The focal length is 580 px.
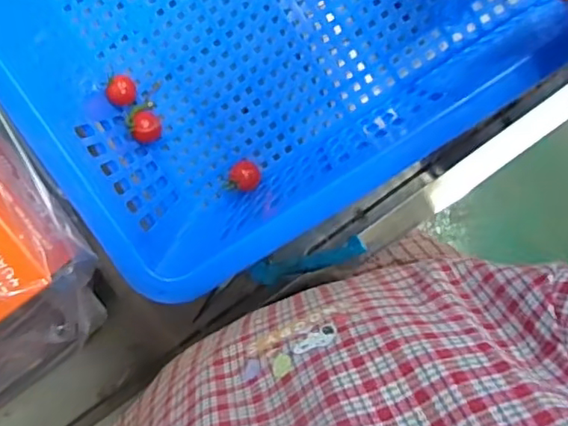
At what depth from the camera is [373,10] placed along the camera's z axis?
0.492 meters

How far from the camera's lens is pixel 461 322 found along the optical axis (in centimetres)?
23.7

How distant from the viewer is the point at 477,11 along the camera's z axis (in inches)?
19.06

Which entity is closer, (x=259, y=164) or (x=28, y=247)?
(x=28, y=247)

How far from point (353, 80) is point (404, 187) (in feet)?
0.372

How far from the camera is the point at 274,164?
1.697 feet

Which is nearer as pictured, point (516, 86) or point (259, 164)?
point (516, 86)

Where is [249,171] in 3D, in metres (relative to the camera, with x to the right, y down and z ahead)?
(-0.030, -0.037, 0.500)

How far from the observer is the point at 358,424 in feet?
0.695

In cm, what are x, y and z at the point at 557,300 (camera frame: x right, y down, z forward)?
(9.9, 3.1, 22.1)

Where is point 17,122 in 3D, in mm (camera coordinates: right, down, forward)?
(-172, -59, 360)

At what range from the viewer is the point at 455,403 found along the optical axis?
203 mm

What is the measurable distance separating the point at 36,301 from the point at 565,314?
0.285 metres

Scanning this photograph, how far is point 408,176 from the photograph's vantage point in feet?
1.793

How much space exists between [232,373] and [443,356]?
3.88 inches

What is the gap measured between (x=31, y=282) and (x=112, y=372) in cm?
25.2

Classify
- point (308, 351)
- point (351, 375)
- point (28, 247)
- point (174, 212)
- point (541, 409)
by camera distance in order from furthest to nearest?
point (174, 212), point (28, 247), point (308, 351), point (351, 375), point (541, 409)

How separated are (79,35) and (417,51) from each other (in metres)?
0.292

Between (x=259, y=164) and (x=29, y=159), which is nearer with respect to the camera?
(x=29, y=159)

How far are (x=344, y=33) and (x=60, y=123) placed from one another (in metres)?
0.253

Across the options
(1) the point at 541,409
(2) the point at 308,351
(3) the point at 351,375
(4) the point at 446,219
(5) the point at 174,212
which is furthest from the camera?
(4) the point at 446,219

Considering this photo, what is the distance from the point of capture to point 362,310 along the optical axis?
0.265 m

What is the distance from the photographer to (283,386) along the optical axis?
9.61 inches
